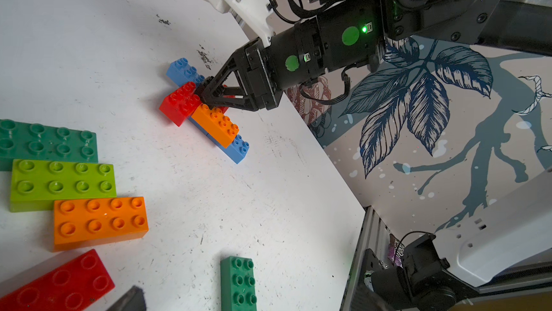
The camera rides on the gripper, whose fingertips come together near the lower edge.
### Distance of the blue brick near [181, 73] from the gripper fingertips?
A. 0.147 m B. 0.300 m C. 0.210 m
B. 0.300 m

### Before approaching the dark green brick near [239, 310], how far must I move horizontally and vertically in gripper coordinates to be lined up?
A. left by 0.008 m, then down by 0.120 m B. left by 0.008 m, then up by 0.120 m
A. left by 0.008 m, then down by 0.120 m

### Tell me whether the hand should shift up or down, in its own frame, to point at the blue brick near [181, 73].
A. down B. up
B. up

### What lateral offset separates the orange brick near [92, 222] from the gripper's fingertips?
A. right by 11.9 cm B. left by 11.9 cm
B. left by 11.9 cm

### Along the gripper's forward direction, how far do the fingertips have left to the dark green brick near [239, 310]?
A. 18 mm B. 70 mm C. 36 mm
B. 70 mm

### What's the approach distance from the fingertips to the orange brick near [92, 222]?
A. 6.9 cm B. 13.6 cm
A. 6.9 cm

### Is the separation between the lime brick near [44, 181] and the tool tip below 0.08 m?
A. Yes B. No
B. No

